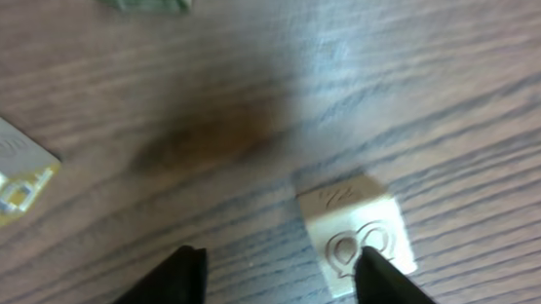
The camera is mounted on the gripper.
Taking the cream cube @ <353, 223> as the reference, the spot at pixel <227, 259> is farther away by 3.4 centimeters.
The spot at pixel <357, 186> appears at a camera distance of 12.1 centimeters.
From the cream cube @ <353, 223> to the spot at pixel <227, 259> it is 6.2 centimeters.
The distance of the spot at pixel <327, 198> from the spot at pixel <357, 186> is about 1.2 centimeters.
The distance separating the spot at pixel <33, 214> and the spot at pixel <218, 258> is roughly 8.2 centimeters.
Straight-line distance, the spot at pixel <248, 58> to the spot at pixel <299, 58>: 2.0 centimeters.
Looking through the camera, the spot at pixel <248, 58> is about 12.4 centimeters away.
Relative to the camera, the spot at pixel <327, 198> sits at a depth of 12.1 centimeters.
